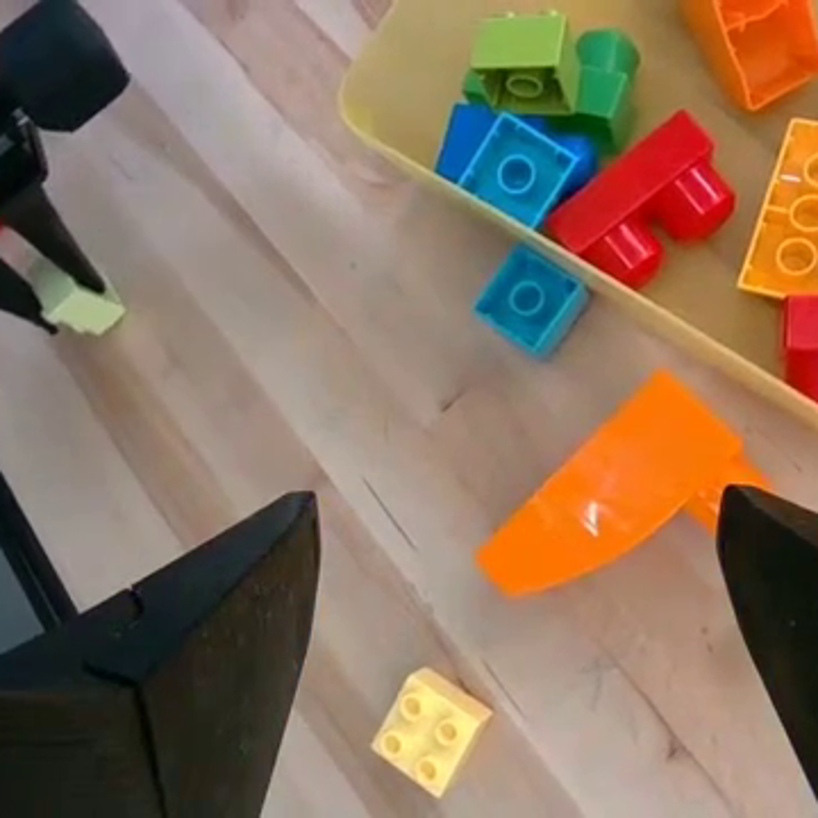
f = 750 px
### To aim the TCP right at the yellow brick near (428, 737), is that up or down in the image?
down

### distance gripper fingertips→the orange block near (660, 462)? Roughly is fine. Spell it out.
fifteen centimetres

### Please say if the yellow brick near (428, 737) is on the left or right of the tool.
left

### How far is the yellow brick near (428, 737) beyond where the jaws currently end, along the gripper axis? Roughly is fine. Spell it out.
twelve centimetres

